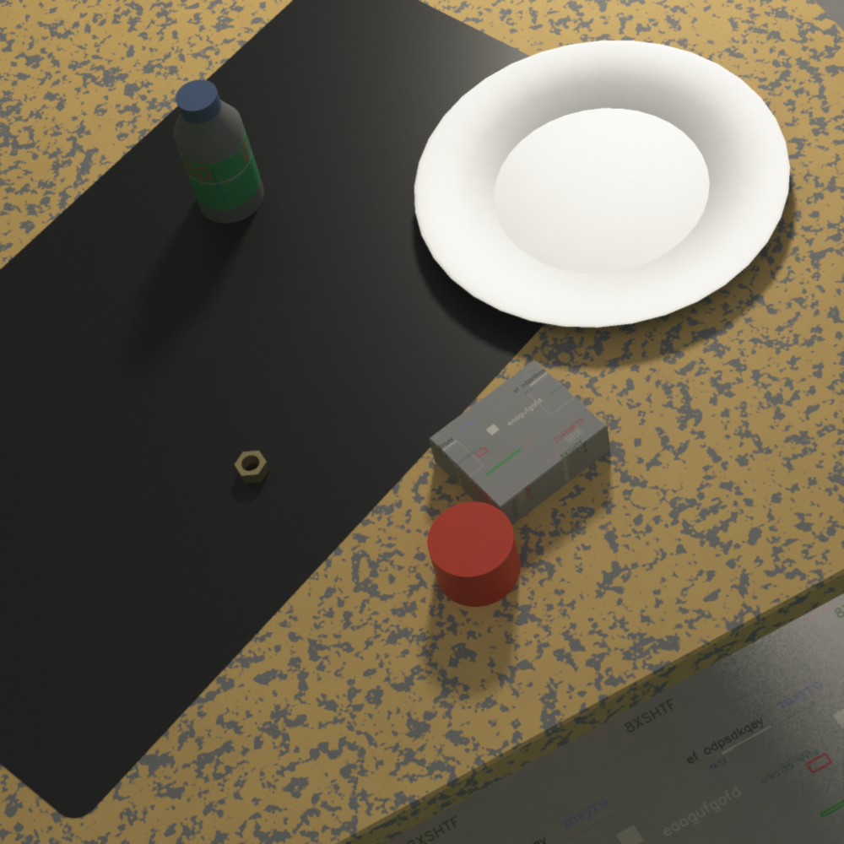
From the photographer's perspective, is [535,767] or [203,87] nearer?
[203,87]

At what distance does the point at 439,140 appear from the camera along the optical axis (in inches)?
59.44

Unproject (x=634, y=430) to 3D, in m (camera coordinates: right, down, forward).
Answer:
(0.141, 0.005, 1.360)

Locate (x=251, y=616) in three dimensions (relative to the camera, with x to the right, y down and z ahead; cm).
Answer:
(-11.1, 12.6, 132.3)

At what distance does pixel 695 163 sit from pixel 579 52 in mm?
136

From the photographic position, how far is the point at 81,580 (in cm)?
135.8

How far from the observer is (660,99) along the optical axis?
1511 millimetres

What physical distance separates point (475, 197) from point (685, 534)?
32.0 centimetres

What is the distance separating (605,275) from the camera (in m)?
1.430

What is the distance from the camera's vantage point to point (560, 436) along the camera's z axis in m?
1.330

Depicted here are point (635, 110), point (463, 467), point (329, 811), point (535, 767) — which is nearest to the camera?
point (329, 811)

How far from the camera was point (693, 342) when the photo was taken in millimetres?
1393

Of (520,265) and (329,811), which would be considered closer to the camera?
(329,811)

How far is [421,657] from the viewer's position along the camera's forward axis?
1.288 meters

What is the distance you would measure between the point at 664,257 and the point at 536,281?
0.300ft

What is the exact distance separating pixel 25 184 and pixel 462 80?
345 mm

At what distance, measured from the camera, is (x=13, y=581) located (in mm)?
1365

